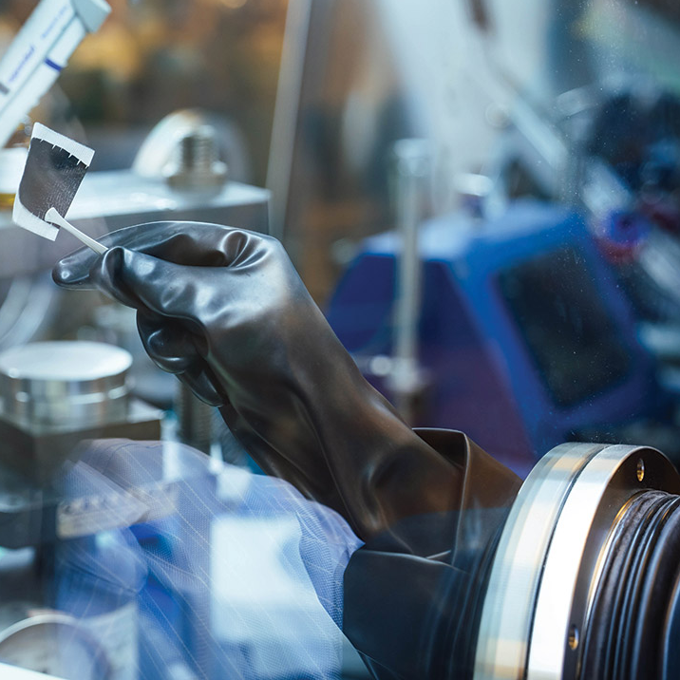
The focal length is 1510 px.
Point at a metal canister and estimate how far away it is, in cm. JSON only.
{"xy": [63, 384], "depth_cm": 94.7}
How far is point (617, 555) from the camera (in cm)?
73.4
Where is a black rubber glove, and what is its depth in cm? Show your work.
Pixel: (270, 369)
Opposite edges: (122, 229), (447, 537)
Size in pixels = sqrt((447 - 122)^2 + (537 - 229)^2) = 448 px
Actual size ≈ 23.4 cm
Distance from the camera = focal length * actual size / size in pixels = 1510 * 23.4 / 448 = 78.9 cm
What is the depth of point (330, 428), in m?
0.790
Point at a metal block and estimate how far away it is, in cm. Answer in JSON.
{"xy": [27, 255], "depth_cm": 91.3}
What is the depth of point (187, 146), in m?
1.007
